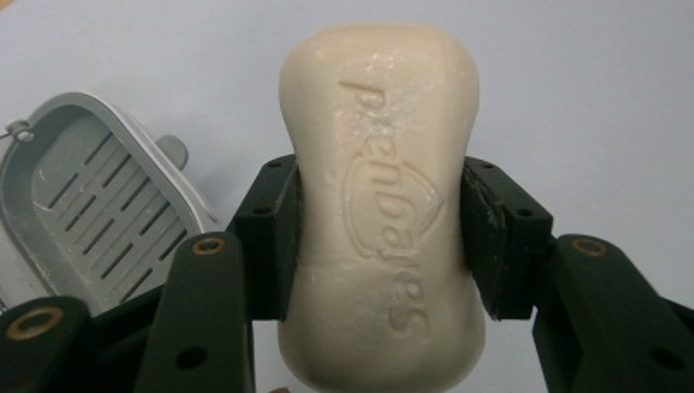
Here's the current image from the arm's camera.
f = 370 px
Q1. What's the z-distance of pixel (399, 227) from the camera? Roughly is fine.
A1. 9 centimeters

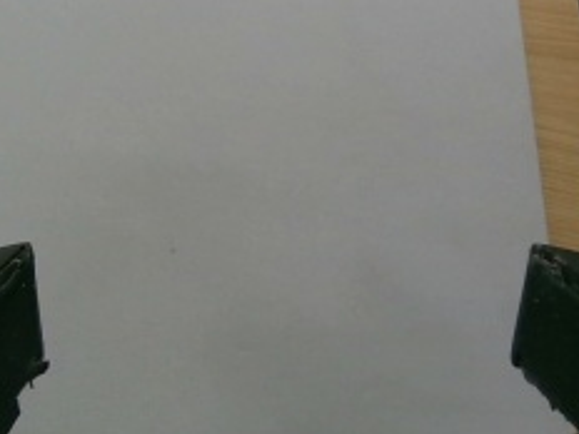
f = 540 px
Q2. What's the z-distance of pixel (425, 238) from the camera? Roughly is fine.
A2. 18 centimeters

